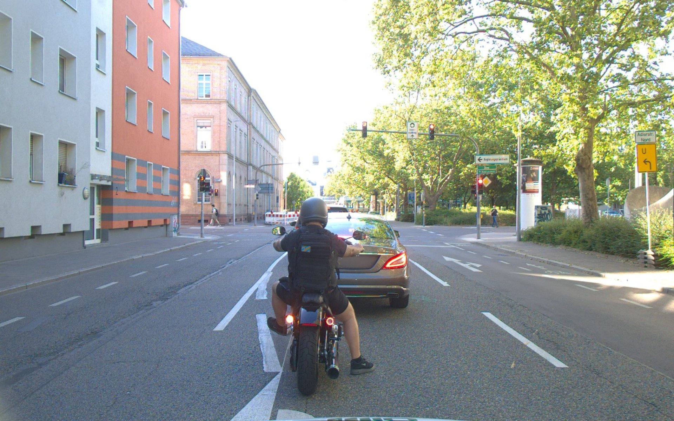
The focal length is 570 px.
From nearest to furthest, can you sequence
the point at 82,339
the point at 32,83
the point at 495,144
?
the point at 82,339 → the point at 32,83 → the point at 495,144

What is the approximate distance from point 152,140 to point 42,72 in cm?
995

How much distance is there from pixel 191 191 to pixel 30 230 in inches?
1287

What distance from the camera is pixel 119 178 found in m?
20.9

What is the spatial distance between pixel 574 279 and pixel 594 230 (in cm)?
660

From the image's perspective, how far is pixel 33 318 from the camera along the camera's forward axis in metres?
8.21

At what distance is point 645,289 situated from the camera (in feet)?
38.0

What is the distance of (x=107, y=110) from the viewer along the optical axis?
21.3 meters

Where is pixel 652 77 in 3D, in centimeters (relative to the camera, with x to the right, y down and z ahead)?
(1143, -457, 2088)

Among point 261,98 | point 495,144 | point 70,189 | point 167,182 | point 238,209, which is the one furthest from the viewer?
point 261,98

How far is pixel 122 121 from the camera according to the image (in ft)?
74.6

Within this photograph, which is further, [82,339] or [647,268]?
[647,268]

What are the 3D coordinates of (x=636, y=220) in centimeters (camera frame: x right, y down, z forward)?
(887, 37, 1706)

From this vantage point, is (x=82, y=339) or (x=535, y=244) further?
(x=535, y=244)

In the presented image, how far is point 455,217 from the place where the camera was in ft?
175

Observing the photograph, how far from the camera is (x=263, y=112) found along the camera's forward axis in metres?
71.2

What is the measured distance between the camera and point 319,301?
4662 mm

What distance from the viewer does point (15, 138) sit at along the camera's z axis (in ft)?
49.4

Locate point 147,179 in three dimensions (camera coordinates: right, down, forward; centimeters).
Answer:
(-890, -120, 2583)

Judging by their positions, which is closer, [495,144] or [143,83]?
[143,83]

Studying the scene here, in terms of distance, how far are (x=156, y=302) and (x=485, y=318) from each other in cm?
543

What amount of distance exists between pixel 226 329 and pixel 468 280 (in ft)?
21.5

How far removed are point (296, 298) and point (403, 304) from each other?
4077 millimetres
